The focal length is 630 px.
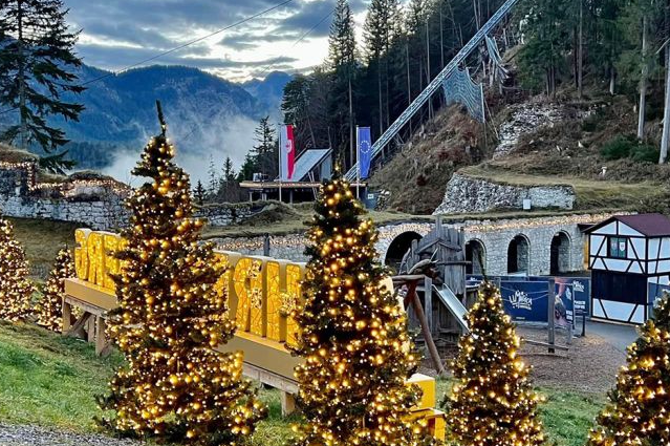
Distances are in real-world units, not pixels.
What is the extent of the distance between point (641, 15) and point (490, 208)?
16383 mm

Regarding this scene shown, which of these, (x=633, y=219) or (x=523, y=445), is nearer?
(x=523, y=445)

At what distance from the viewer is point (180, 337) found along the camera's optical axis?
815 centimetres

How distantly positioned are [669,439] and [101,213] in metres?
26.2

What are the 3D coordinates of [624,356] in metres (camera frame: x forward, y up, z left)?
(17.53, -3.81, -8.28)

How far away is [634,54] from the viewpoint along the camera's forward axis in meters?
39.5

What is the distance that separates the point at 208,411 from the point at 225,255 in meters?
3.82

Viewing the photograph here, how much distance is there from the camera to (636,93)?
147 feet

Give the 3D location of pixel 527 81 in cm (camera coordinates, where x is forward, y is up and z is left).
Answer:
(5098, 1147, -1568)

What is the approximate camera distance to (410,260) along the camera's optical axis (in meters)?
21.1

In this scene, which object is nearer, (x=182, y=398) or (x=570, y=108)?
(x=182, y=398)

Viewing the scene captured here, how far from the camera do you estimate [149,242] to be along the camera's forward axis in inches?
328

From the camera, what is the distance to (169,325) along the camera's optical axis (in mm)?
8110

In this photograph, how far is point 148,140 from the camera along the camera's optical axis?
8918 millimetres

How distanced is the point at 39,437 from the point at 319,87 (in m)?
64.2

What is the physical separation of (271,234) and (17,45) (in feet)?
57.6

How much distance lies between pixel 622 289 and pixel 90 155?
224 feet

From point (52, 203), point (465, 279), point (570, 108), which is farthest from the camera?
point (570, 108)

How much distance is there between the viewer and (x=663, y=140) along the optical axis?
1487 inches

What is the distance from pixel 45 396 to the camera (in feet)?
33.9

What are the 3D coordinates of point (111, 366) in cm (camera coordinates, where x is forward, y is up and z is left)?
(1463, -329, 508)

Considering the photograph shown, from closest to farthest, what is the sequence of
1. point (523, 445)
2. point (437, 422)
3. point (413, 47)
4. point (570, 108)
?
point (523, 445)
point (437, 422)
point (570, 108)
point (413, 47)
